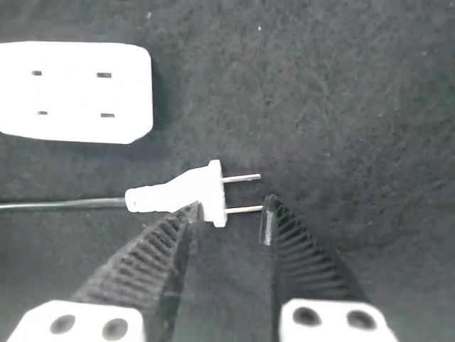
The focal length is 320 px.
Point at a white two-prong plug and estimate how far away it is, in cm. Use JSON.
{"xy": [201, 184], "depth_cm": 11.6}
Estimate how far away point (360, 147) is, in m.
0.11
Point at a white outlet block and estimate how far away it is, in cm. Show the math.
Pixel: (67, 92)
Opposite edges: (75, 140), (77, 42)
Size in pixels = √((77 − 75)² + (140 − 42)²) = 98 px
Physical size ≈ 3.0 cm
Distance = focal length × physical size ÷ size in pixels = 320 × 3.0 ÷ 98 = 9.8 cm
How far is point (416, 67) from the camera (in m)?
0.10
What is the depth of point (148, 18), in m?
0.10
